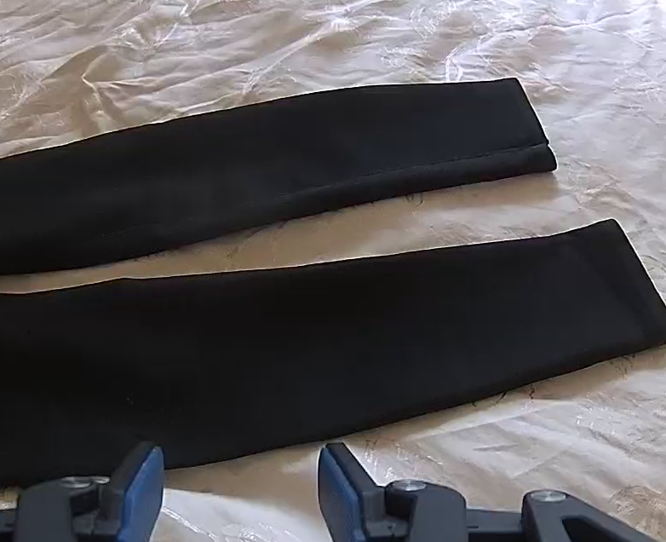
[INFO] the hemmed cuff at 536,126 camera depth: 0.482 metres
[INFO] the spot at 162,277 camera depth: 0.405 metres
[INFO] the spot at 328,191 camera depth: 0.437 metres
